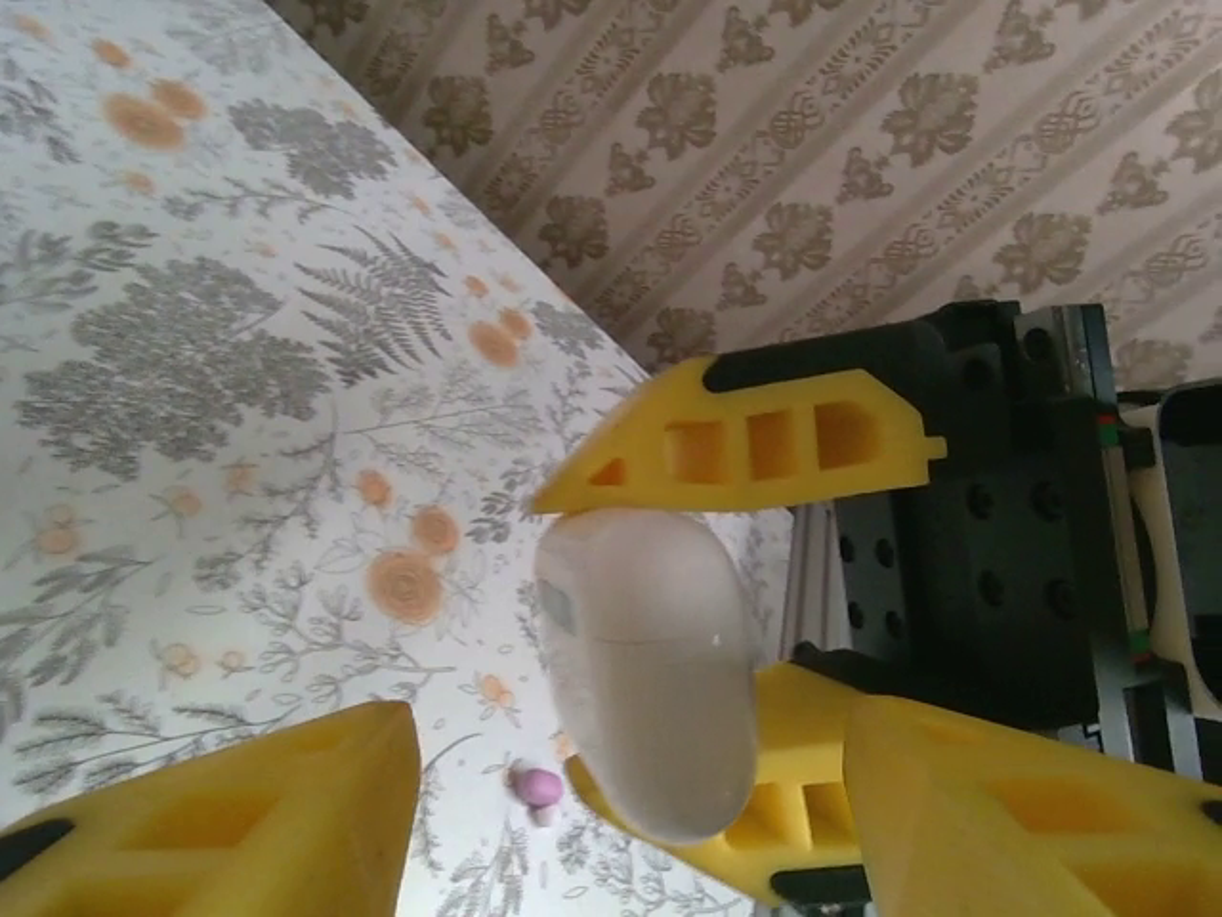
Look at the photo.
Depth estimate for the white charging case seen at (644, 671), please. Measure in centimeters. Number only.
8.9
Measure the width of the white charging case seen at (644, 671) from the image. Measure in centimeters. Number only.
3.0
